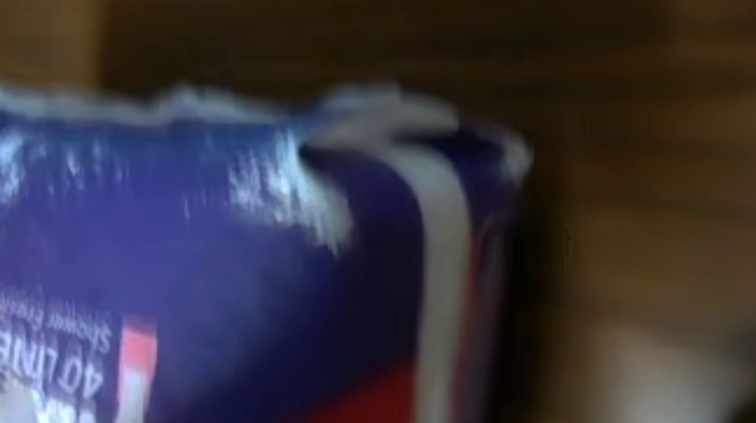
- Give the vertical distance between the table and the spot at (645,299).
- Approx. 0 mm
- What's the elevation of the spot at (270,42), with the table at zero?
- Approx. 0 mm
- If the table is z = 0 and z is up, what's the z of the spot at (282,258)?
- Approx. 50 mm
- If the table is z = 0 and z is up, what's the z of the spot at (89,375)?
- Approx. 59 mm
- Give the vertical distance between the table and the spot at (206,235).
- Approx. 52 mm
